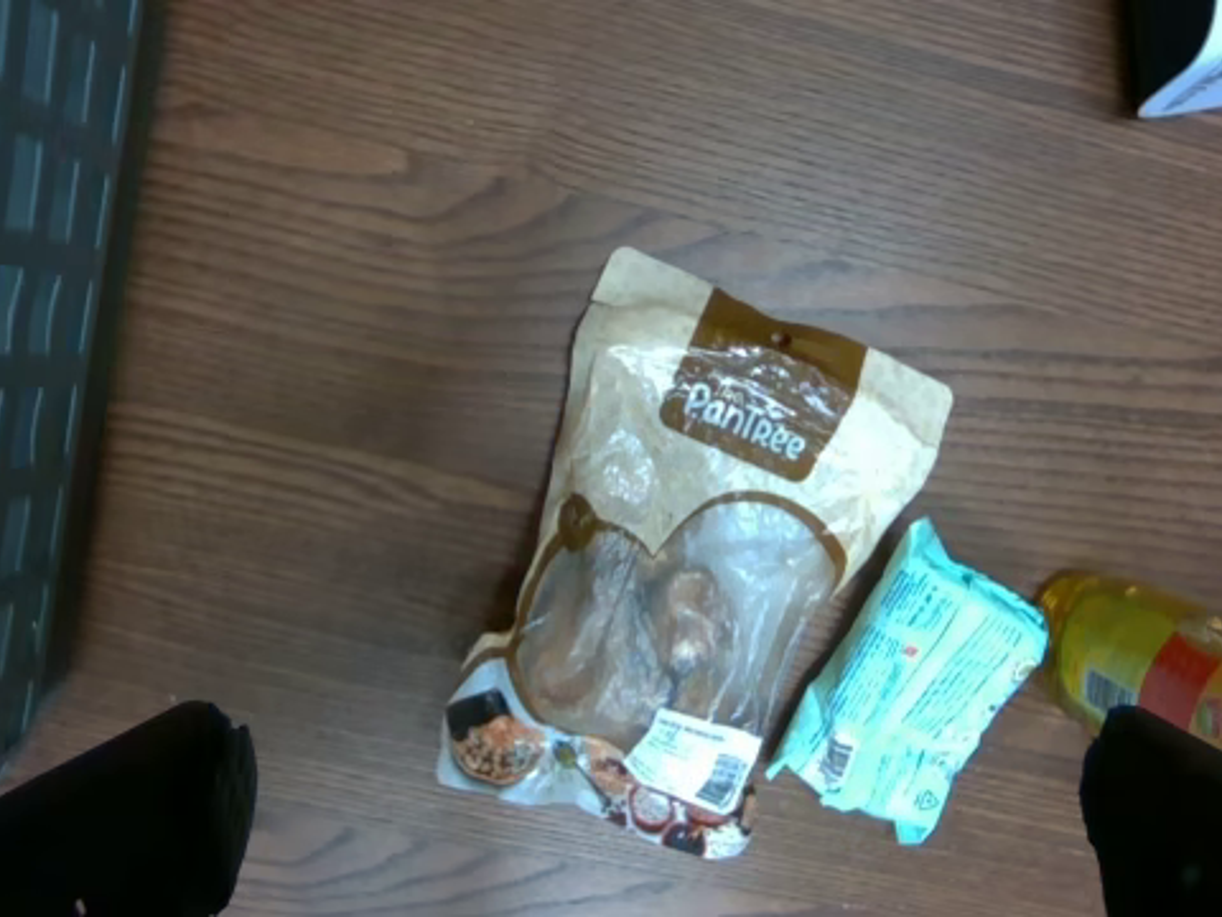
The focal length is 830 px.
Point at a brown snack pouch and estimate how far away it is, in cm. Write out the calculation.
Position in the image: (752, 431)
Endpoints: (586, 809), (785, 323)
Size in pixels = sqrt((785 - 586)**2 + (809 - 323)**2) = 525 px
Physical size ~ 21.3 cm
Distance from the camera = focal length * physical size / size in pixels = 830 * 21.3 / 525 = 33.7 cm
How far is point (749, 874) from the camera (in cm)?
37.5
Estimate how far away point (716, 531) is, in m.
0.33
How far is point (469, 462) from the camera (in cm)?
34.6
